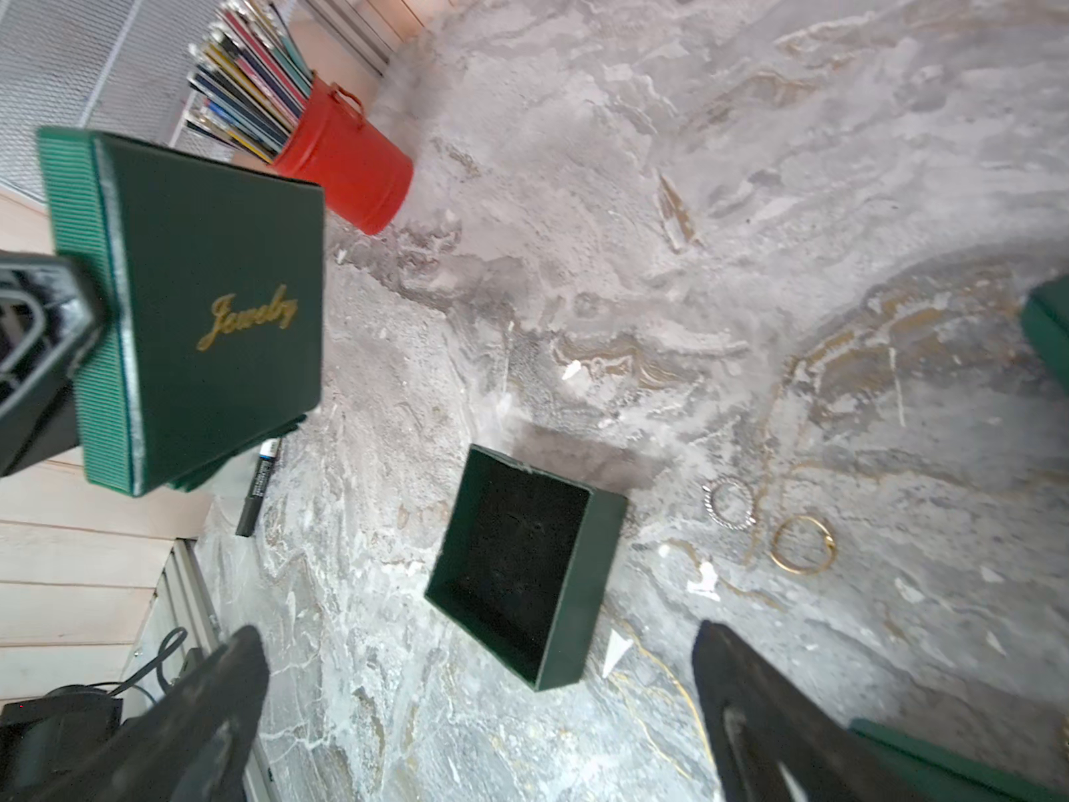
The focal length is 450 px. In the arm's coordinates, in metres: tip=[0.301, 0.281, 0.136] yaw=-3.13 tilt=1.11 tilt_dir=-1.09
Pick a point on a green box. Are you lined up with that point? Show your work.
Green box: pixel (532, 536)
Spot straight below the gripper: (700, 646)
Gap right in the image: about -0.067 m
Gap up in the image: about 0.045 m
Image right, in the arm's axes = (cos(yaw), sin(yaw)) = (cos(-3.13), sin(-3.13)) = (-1.000, -0.012)
Image up, in the arm's axes = (-sin(yaw), cos(yaw)) = (0.012, -1.000)
Move = gap right * image right + gap up * image up = -0.067 * (-1.000, -0.012) + 0.045 * (0.012, -1.000) = (0.068, -0.044) m
Target = tip + move = (0.301, 0.281) + (0.068, -0.044) = (0.369, 0.237) m
Length of the move = sqrt(0.068^2 + (-0.044)^2) = 0.081 m
Lined up (within 0.02 m)? 0.081 >= 0.02, so no
